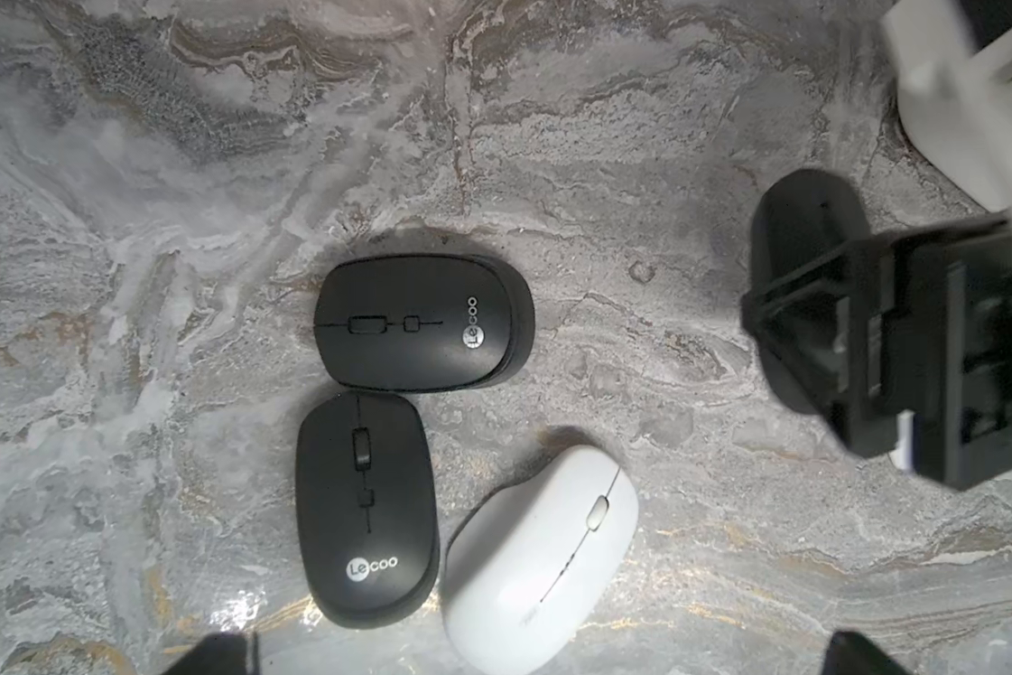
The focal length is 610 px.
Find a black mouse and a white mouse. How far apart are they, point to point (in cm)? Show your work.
Black mouse: pixel (422, 320), depth ≈ 26.0 cm
White mouse: pixel (536, 553), depth ≈ 27.0 cm
Difference in the image plane ≈ 10.9 cm
Depth difference = 27.0 - 26.0 = 1.0 cm
Distance = √(difference in the image plane² + depth difference²) = √(10.9² + 1.0²) = 10.9 cm
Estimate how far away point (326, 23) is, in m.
0.28
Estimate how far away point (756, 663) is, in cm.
33.3
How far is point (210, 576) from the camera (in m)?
0.27
